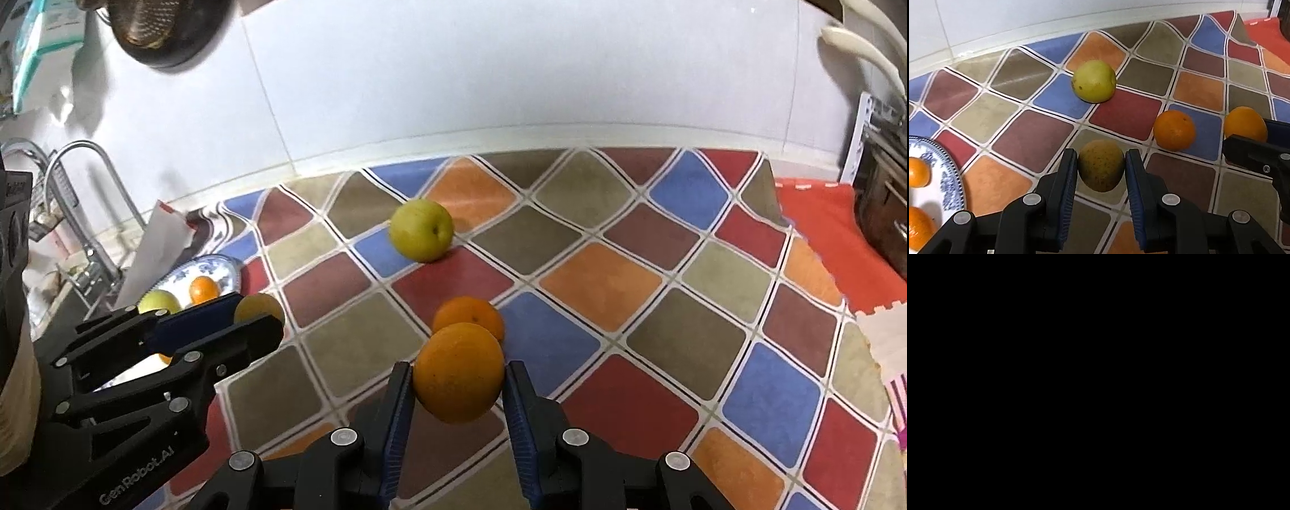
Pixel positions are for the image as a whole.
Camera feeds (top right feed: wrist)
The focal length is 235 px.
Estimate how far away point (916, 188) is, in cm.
16.7
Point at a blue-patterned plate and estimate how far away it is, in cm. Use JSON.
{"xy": [949, 173], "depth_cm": 18.1}
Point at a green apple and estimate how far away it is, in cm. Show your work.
Pixel: (1095, 81)
Edge pixels: (1071, 82), (1116, 82)
Apparent size = 1116 - 1071 = 45 px
Actual size: about 5.0 cm
Depth = focal length * actual size / apparent size = 235 * 5.0 / 45 = 26.1 cm
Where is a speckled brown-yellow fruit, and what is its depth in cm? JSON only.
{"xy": [1102, 165], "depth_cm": 11.0}
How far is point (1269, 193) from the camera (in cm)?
17.2
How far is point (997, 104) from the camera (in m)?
0.270
